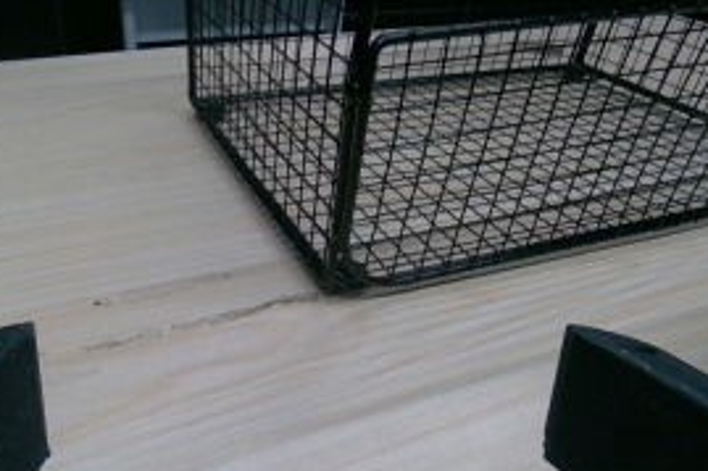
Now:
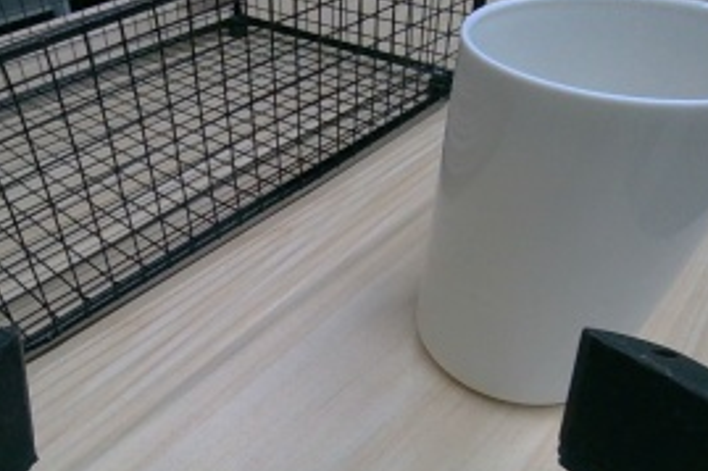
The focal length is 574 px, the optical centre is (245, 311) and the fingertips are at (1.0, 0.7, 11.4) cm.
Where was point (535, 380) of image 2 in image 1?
out of view
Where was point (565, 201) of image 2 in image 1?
out of view
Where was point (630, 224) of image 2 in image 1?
out of view
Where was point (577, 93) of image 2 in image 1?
out of view
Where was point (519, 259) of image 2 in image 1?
out of view
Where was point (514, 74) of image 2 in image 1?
out of view
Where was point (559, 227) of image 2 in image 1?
out of view
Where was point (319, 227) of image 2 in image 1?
[669, 271]
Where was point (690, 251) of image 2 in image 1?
out of view
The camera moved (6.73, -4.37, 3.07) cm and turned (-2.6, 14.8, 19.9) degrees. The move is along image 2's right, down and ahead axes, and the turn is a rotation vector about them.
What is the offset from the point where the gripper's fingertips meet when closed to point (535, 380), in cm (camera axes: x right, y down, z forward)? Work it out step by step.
Match in image 1: out of view, so can't triangulate
Depth by eye ~ 16.7 cm
Right of the camera = (x - centre x) * depth / focal length = (535 - 245) * 16.7 / 574 = 8.4 cm
Down from the camera = (y - centre y) * depth / focal length = (380 - 311) * 16.7 / 574 = 2.0 cm
From the fingertips = (right, down, depth) - fingertips = (8.4, 2.0, 16.7) - (1.0, 0.7, 11.4) = (7.4, 1.3, 5.3) cm
Between the fingers? no
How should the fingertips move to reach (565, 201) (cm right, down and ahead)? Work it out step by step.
Match in image 1: out of view, so can't triangulate
Depth by eye ~ 12.8 cm
Right of the camera = (x - centre x) * depth / focal length = (565 - 245) * 12.8 / 574 = 7.1 cm
Down from the camera = (y - centre y) * depth / focal length = (201 - 311) * 12.8 / 574 = -2.5 cm
From the fingertips = (right, down, depth) - fingertips = (7.1, -2.5, 12.8) - (1.0, 0.7, 11.4) = (6.1, -3.2, 1.4) cm
Between the fingers? no
